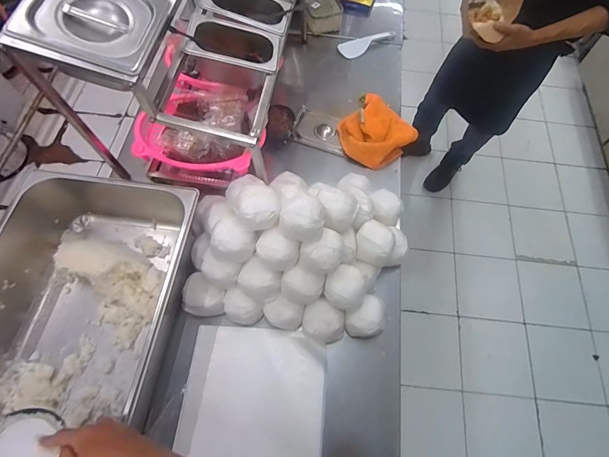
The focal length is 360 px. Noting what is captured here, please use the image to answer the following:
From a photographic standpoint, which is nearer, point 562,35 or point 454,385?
point 562,35

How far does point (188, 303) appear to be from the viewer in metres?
0.726

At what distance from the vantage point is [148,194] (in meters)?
0.882

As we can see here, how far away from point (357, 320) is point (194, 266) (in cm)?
34.4

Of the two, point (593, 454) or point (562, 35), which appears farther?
point (593, 454)

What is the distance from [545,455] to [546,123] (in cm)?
172.6

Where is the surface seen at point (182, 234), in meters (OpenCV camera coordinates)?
(-0.219, 0.009, 0.683)

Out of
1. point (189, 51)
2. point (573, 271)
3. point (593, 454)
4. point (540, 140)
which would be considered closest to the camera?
point (189, 51)

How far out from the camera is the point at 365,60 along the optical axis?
1127 millimetres

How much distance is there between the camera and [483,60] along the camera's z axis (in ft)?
4.138

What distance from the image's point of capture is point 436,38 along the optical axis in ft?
7.576

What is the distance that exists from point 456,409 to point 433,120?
48.15 inches

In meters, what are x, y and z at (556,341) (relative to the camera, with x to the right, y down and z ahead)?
(1.118, 0.499, 1.526)

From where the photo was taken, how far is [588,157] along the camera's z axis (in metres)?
1.917

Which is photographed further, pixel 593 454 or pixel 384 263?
pixel 593 454

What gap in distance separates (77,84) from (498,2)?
7.237 feet

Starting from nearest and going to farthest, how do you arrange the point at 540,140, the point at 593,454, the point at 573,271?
the point at 593,454, the point at 573,271, the point at 540,140

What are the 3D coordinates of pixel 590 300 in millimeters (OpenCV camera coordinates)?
(1314, 327, 1560)

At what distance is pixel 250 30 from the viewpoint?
2.468 ft

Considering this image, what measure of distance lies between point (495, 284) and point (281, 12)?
1.507 metres

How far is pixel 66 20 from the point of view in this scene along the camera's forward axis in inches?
22.41

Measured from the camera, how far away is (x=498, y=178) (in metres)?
1.863

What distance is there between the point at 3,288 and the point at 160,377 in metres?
0.321
